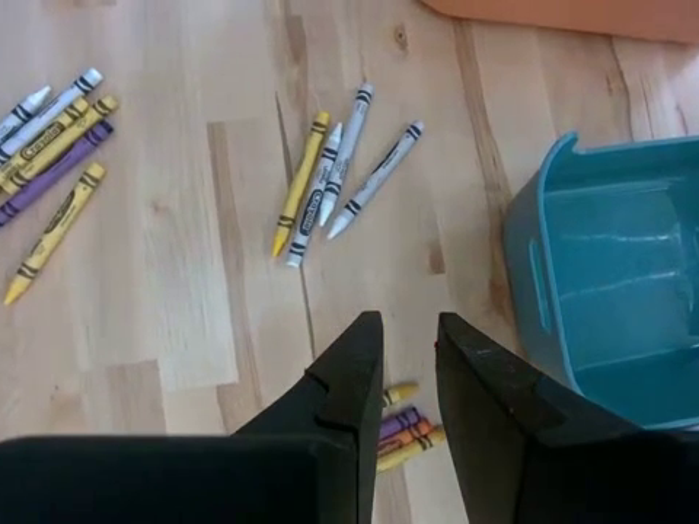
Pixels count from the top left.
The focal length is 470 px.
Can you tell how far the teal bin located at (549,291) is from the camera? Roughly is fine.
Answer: 0.21 m.
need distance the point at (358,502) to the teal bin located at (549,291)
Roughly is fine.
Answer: 0.18 m.
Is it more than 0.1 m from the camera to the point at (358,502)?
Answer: Nope.
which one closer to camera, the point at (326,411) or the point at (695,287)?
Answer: The point at (326,411).
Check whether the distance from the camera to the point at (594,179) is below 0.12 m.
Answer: Nope.
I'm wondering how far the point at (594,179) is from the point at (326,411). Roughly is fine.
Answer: 0.28 m.
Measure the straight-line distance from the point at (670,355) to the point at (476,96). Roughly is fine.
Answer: 0.20 m.
